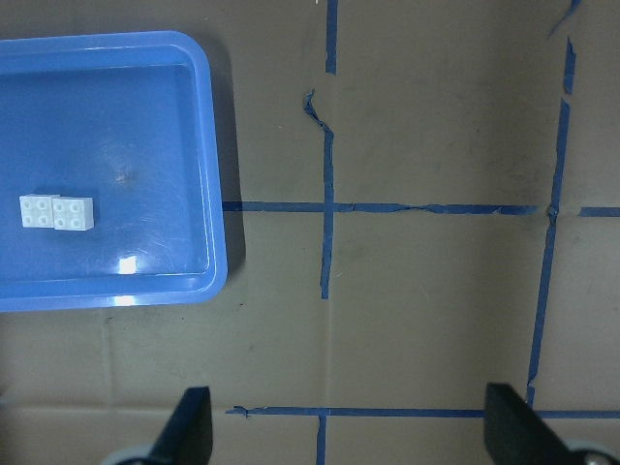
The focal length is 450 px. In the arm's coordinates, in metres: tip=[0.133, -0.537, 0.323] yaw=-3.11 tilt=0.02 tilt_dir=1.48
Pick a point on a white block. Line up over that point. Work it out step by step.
White block: at (72, 210)
Where the gripper would land: (324, 246)
Offset right in the image ≈ -0.256 m
Offset up in the image ≈ 0.046 m
Image right, in the arm's axes = (cos(yaw), sin(yaw)) = (cos(-3.11), sin(-3.11)) = (-1.000, -0.032)
Image up, in the arm's axes = (-sin(yaw), cos(yaw)) = (0.032, -1.000)
Move = offset right × image right + offset up × image up = -0.256 × (-1.000, -0.032) + 0.046 × (0.032, -1.000) = (0.257, -0.038) m
New position = tip + move = (0.133, -0.537) + (0.257, -0.038) = (0.390, -0.575) m
Distance to move = √(0.257² + (-0.038)²) = 0.260 m
Lined up before moving (within 0.02 m)? 0.260 ≥ 0.02, so no
